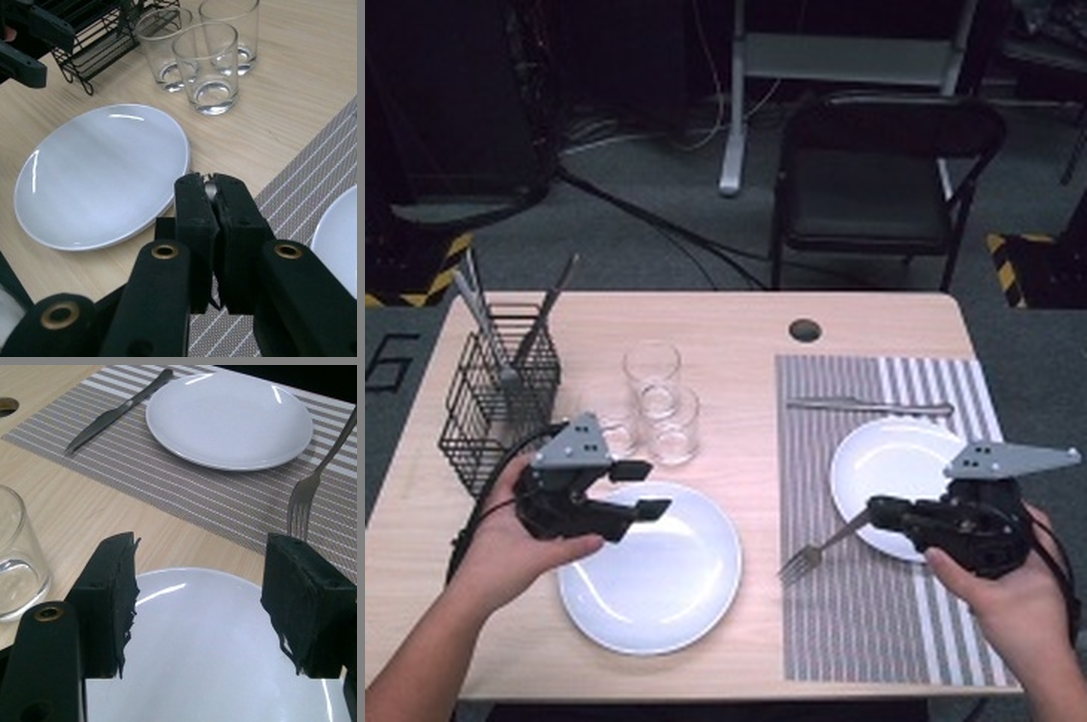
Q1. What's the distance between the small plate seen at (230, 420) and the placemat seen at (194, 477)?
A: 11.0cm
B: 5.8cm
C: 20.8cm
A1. A

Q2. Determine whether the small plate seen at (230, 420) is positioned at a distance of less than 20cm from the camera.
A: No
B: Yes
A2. A

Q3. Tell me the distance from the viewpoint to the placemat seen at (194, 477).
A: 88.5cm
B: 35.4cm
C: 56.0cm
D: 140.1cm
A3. B

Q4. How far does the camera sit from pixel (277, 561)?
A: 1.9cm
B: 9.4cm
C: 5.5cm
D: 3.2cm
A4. B

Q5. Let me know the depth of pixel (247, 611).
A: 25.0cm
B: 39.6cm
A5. A

